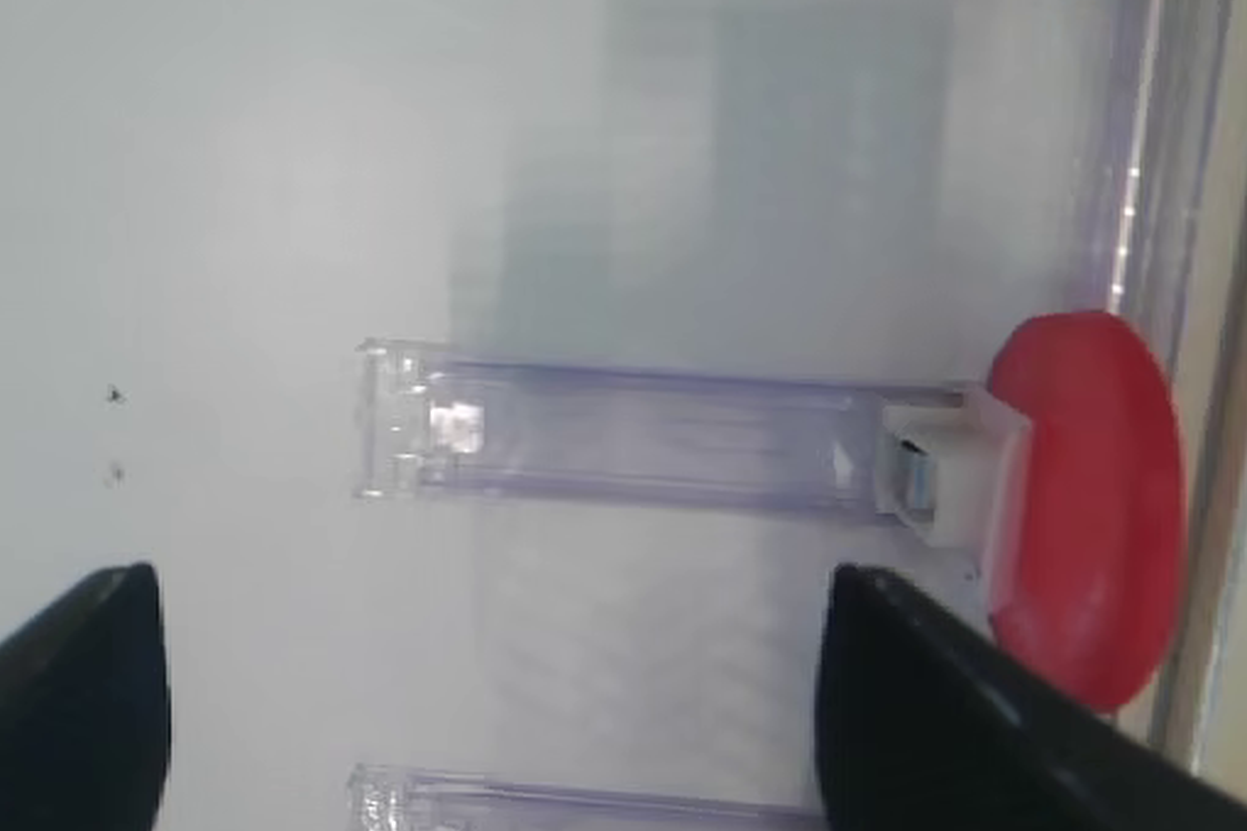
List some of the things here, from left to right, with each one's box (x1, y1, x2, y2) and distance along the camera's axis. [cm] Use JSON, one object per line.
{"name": "clear plastic rail", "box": [359, 342, 963, 521], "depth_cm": 29.7}
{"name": "white plastic block", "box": [875, 386, 1032, 599], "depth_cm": 24.5}
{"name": "red plastic disc", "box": [988, 313, 1186, 711], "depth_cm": 22.1}

